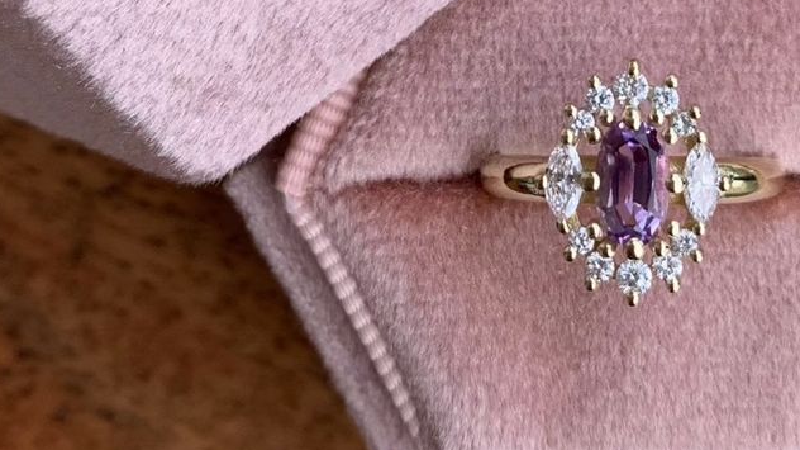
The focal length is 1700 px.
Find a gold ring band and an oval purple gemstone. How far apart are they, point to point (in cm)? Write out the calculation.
Gold ring band: at (731, 178), depth: about 11.0 cm
Oval purple gemstone: at (633, 183), depth: about 10.7 cm
Offset in the image plane: about 0.7 cm
Depth offset = 11.0 - 10.7 = 0.3 cm
Total distance = sqrt(offset in the image plane^2 + depth offset^2) = sqrt(0.7^2 + 0.3^2) = 0.8 cm
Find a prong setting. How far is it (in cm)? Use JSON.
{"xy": [661, 173], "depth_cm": 10.7}
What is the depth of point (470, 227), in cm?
11.8
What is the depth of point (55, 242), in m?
0.146
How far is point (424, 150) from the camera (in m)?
0.118
